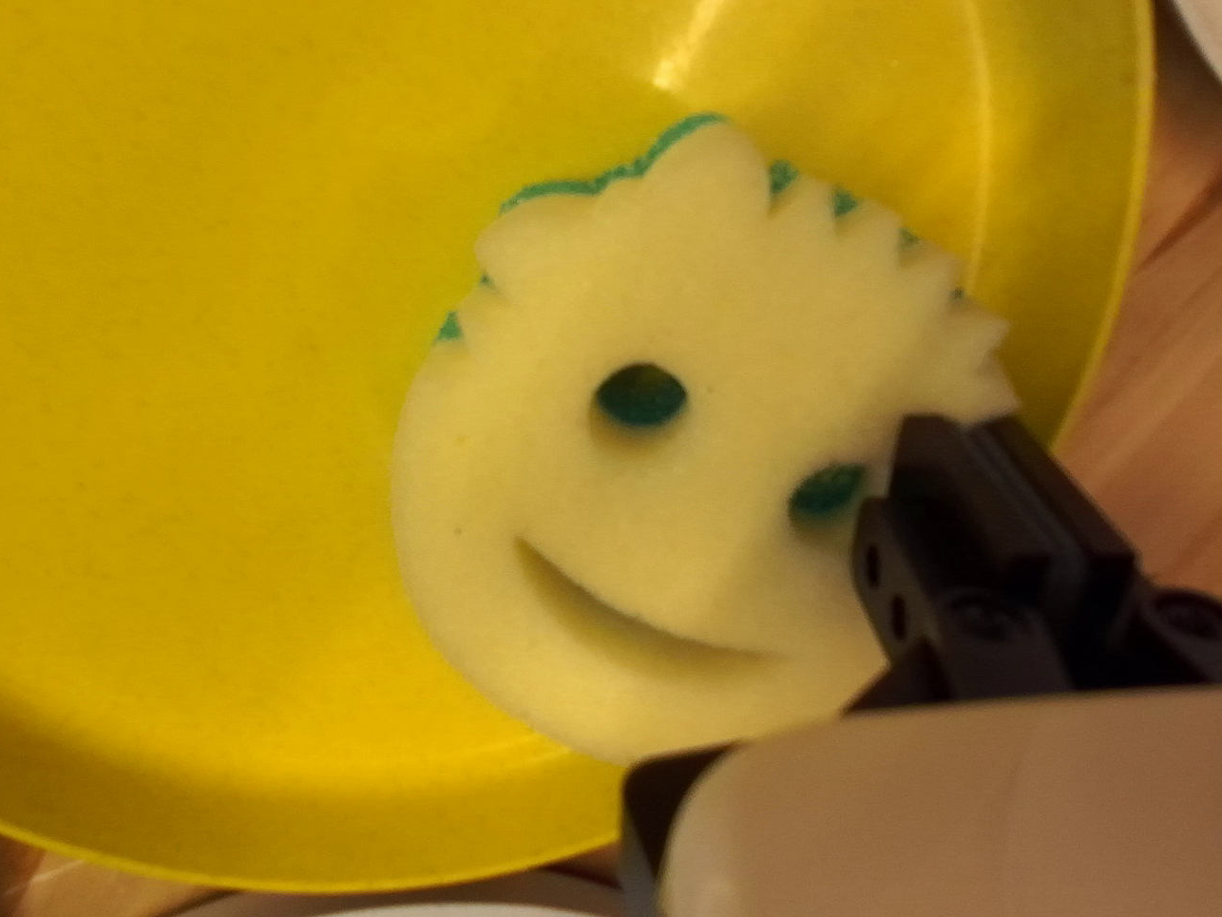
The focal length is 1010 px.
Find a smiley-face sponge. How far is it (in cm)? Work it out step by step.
Pixel: (637, 506)
Opposite edges: (542, 734), (816, 180)
Apparent size = √((816 − 542)² + (734 − 180)²) = 618 px
True size ≈ 9.7 cm
Depth = focal length × true size / apparent size = 1010 × 9.7 / 618 = 15.9 cm
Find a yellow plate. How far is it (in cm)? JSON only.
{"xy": [66, 380], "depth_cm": 17.4}
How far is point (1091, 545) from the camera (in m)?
0.117
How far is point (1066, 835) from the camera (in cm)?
6.8
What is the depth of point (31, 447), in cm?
17.9
